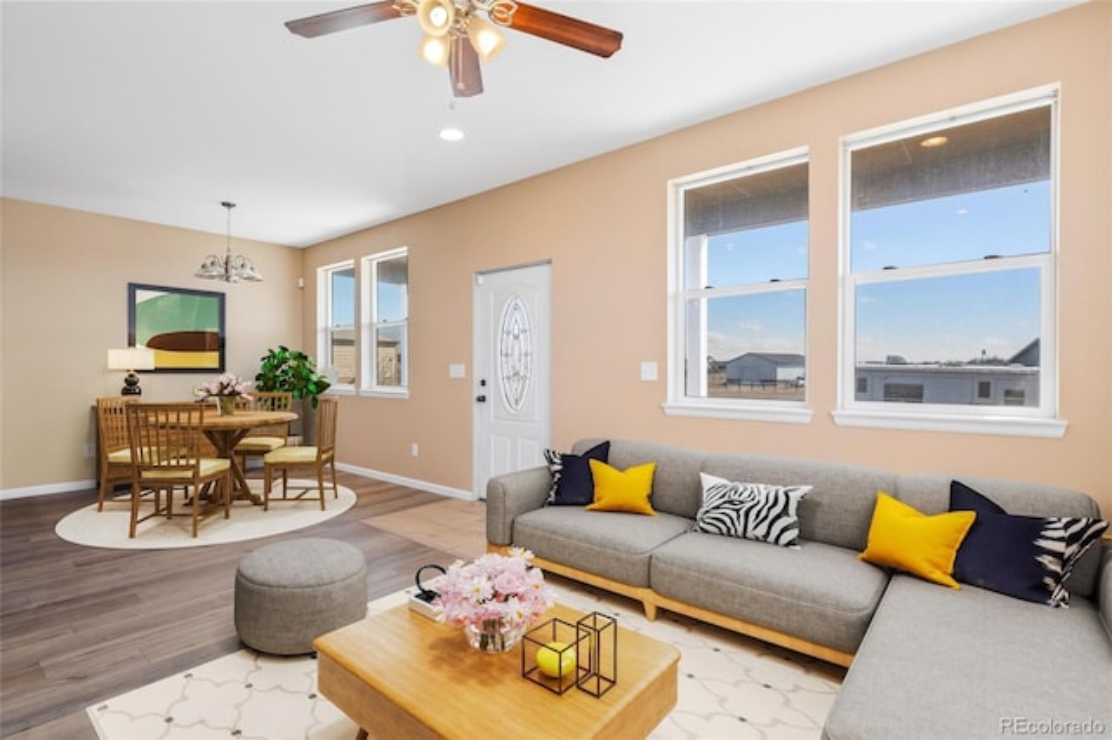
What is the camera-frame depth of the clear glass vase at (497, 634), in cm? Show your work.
Opposite edges: (464, 631), (524, 631)
Actual size across the line of sight ~ 18.1 cm
Apparent size = 524 - 464 = 60 px
Focal length ~ 540 px
Distance from the camera = focal length * actual size / apparent size = 540 * 18.1 / 60 = 162.9 cm
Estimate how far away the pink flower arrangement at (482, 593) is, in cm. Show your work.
Opposite edges: (439, 620), (543, 575)
Actual size across the line of sight ~ 33.4 cm
Apparent size = sqrt((543 - 439)**2 + (620 - 575)**2) = 113 px
Distance from the camera = focal length * actual size / apparent size = 540 * 33.4 / 113 = 159.6 cm
